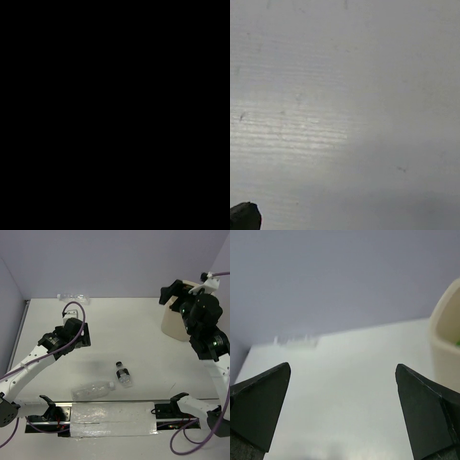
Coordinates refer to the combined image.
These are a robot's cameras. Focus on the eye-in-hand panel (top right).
### Can you tell how far the spot at pixel (234, 179) is from the camera? (in centimeters) Leave out the unit.
33.8

### Using depth, how far is the spot at pixel (275, 220) from the spot at pixel (271, 167)? (in centimeters) Leave out the unit.
4.6

### In the actual world, the spot at pixel (405, 104) is how far from the spot at pixel (312, 159)? (in centimeters) Leave out the unit.
9.3

### Determine the distance from the spot at pixel (234, 179) to the spot at pixel (426, 90). (in centimeters) Leave out the unit.
18.0

### camera to the spot at pixel (275, 220) distance pls
(in centimeters) Leave out the unit.
33.4

### In this picture, how far from the camera is the spot at pixel (271, 167)? (in centimeters) Leave out the unit.
33.8

